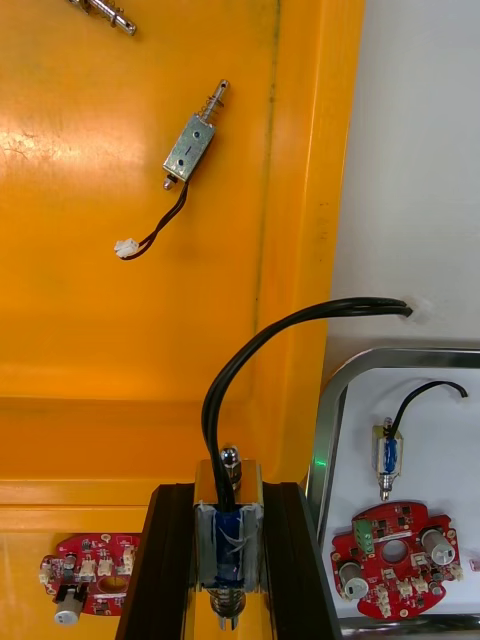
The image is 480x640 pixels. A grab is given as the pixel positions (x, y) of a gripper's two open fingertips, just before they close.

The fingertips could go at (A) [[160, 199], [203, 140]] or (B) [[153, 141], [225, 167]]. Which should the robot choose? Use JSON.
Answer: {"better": "B", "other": "too_narrow"}

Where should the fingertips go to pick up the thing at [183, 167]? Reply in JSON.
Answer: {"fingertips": [[148, 153], [213, 186]]}

